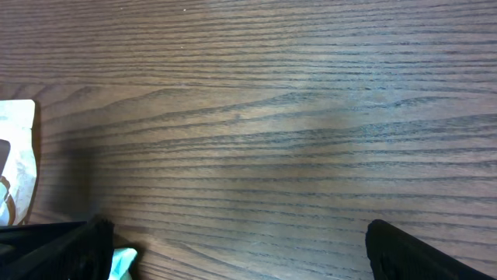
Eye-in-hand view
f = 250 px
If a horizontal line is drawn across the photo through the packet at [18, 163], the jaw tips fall below it.
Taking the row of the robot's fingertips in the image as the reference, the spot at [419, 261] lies below it.
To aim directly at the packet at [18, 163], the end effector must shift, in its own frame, down.
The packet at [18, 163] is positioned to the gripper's left.
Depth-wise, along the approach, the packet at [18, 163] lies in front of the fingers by 12.8 cm.
